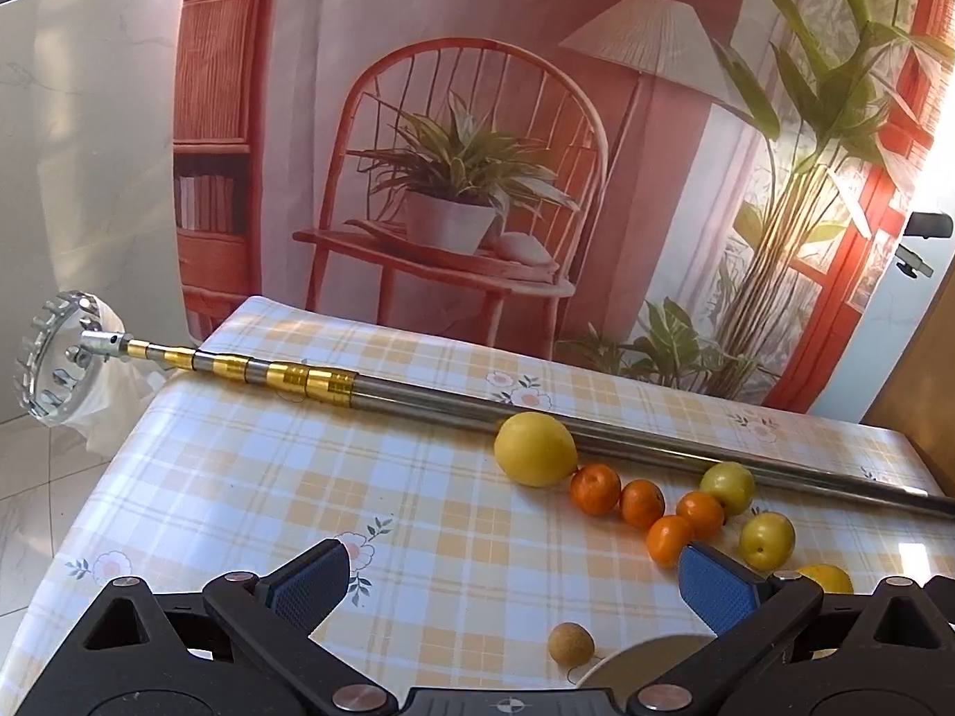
The side of the image the gold fitting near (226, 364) must move toward to reach the white bowl near (650, 658) is the right.
If the gold fitting were picked up and set down at the yellow-green fruit near (534, 446), it would have traveled across the image to the right.
Vertical direction of the white bowl near (650, 658) from the gold fitting in the frame: down
